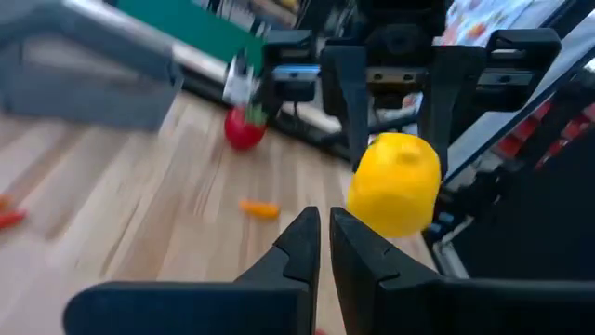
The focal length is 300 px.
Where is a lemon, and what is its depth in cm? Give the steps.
Position in the image: (395, 181)
Endpoints: (353, 175), (436, 194)
Size in the image = √((436 − 353)² + (194 − 175)²) = 85 px
True size ≈ 4.3 cm
Distance from the camera = focal length × true size ÷ size in the image = 300 × 4.3 ÷ 85 = 15.2 cm
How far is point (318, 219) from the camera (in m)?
0.095
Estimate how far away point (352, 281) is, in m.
0.075
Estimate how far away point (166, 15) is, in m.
1.324
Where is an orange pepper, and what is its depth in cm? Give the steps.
Position in the image: (263, 209)
Endpoints: (241, 207), (278, 212)
Size in the image = √((278 − 241)² + (212 − 207)²) = 37 px
True size ≈ 5.1 cm
Distance from the camera = focal length × true size ÷ size in the image = 300 × 5.1 ÷ 37 = 41.4 cm
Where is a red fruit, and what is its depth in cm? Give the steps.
Position in the image: (244, 134)
Endpoints: (226, 118), (257, 143)
Size in the image = √((257 − 226)² + (143 − 118)²) = 40 px
True size ≈ 6.2 cm
Distance from the camera = focal length × true size ÷ size in the image = 300 × 6.2 ÷ 40 = 46.5 cm
